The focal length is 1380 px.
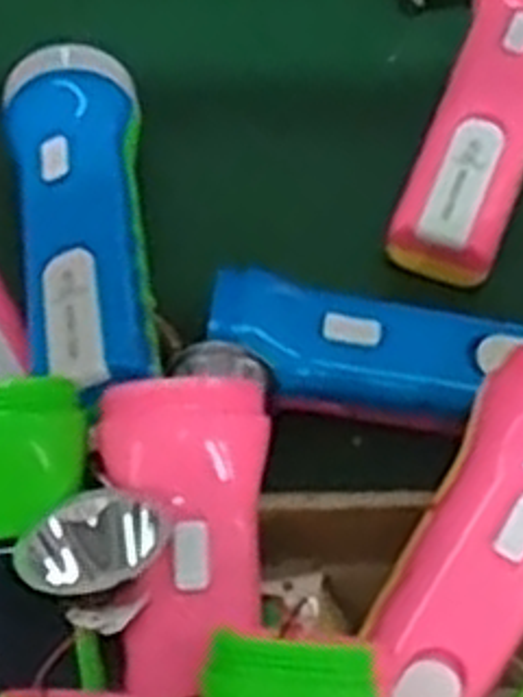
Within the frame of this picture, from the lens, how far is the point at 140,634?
40.0 cm

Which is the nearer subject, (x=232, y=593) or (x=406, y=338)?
(x=232, y=593)

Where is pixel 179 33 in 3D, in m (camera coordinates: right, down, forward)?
(-0.037, -0.143, 0.649)

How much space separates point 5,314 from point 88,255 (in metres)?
0.05

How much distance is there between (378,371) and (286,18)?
0.772 feet

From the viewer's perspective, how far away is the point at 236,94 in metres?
0.63

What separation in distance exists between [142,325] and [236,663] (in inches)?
6.05

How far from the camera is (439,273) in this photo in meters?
0.56

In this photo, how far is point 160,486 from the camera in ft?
1.33

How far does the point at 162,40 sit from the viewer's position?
647 millimetres

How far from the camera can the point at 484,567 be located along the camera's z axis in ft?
1.34

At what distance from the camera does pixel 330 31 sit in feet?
2.17

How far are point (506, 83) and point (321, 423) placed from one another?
6.67 inches

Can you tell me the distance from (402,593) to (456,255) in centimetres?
17.9

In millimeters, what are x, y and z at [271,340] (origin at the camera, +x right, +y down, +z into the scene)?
(3, -2, 493)

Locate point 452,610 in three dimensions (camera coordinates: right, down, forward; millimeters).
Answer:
(57, 78, 406)

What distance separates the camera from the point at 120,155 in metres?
0.54

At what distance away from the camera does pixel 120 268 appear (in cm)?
49.6

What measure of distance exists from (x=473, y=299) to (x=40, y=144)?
18.2 cm
